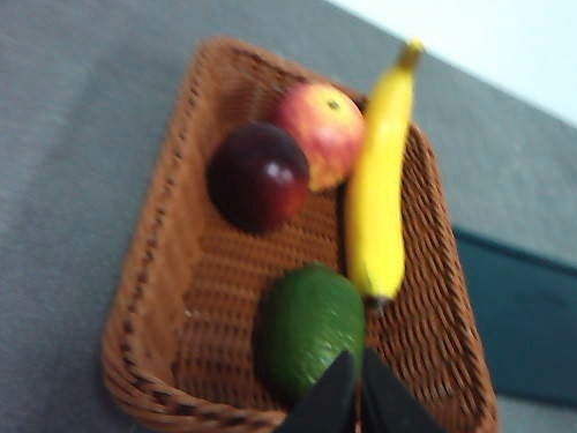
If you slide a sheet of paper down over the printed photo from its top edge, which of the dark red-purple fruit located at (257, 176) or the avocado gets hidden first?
the dark red-purple fruit
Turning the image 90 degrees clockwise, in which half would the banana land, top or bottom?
bottom
